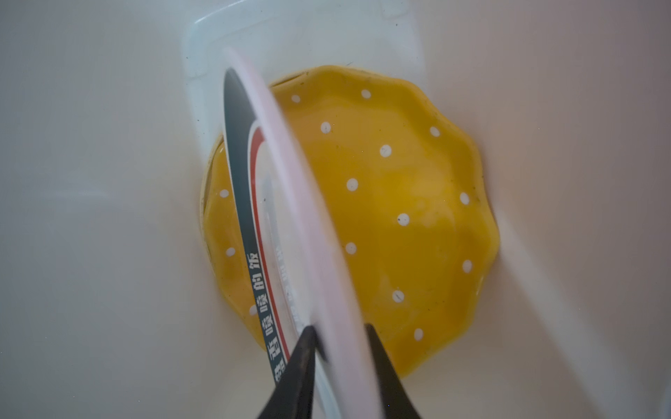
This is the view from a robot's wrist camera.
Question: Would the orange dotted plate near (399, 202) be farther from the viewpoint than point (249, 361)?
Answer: No.

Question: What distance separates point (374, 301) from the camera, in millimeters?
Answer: 165 millimeters.

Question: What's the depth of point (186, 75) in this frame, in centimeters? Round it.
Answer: 20 centimeters.

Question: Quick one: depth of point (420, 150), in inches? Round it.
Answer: 6 inches.

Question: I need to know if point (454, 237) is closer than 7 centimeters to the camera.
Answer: No.

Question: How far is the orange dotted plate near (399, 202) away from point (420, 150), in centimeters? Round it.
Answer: 3 centimeters.

